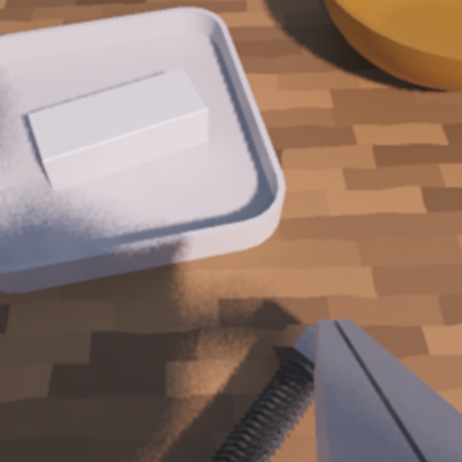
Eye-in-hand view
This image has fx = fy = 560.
Relative to where the gripper currently aims, the block near x=120, y=128 lies 58 mm left and 25 mm up.
Aligning the claw with the bolt in the tool frame takes 7 mm left and 54 mm down.
The forward distance from the fingertips along the gripper's axis to the bolt is 39 mm.
The lateral shift required before the jaws line up with the tray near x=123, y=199 is 57 mm left.
Projected onto the approach axis, the distance from the fingertips to the block near x=120, y=128 comes to 134 mm.
Depth-wise, along the approach, the tray lies in front of the fingers by 131 mm.
